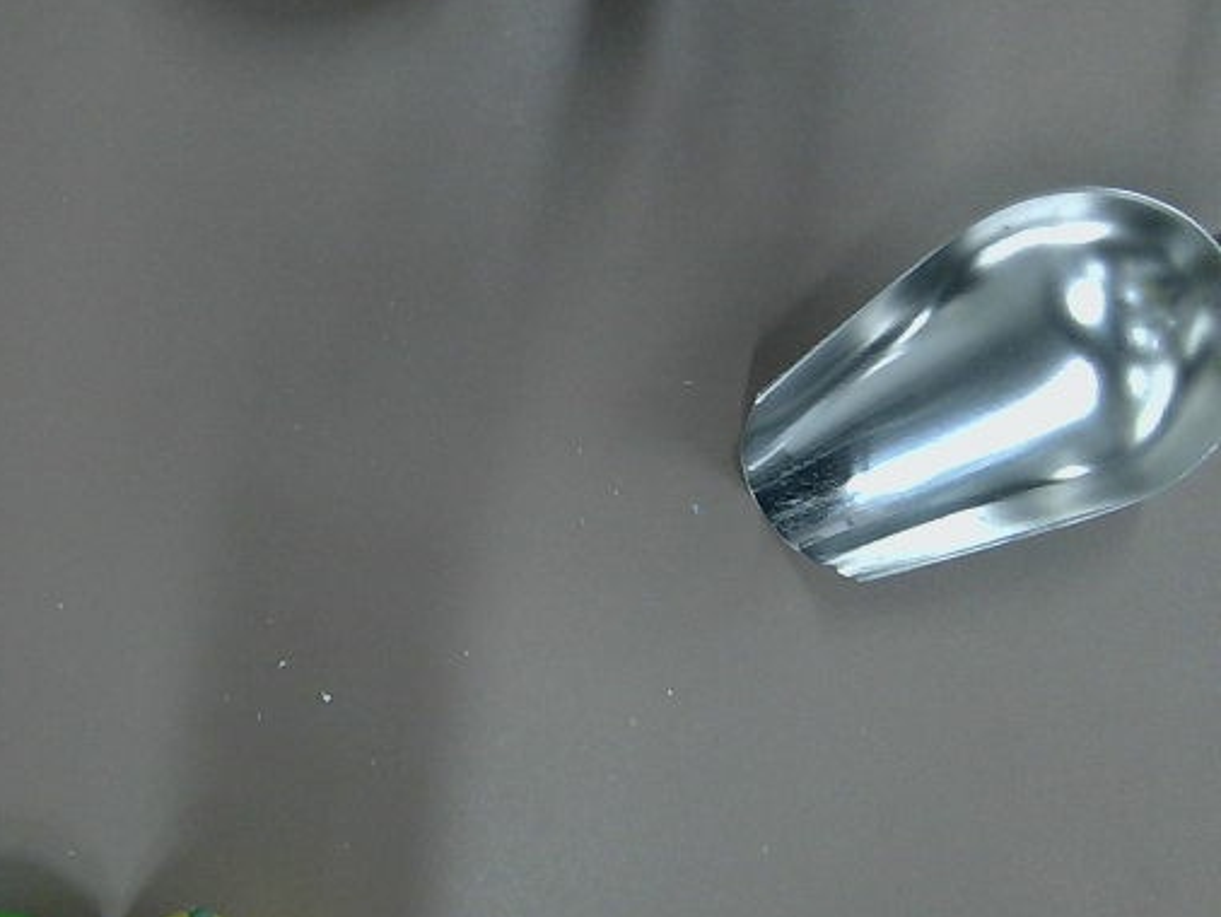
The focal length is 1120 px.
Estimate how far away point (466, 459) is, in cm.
38.0
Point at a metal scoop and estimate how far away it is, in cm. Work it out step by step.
Pixel: (1019, 389)
Endpoints: (946, 243), (1033, 532)
Apparent size = √((1033 − 946)² + (532 − 243)²) = 302 px
Real size ≈ 9.4 cm
Depth = focal length × real size / apparent size = 1120 × 9.4 / 302 = 34.9 cm
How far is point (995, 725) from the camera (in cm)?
36.4
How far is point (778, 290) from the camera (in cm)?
37.1
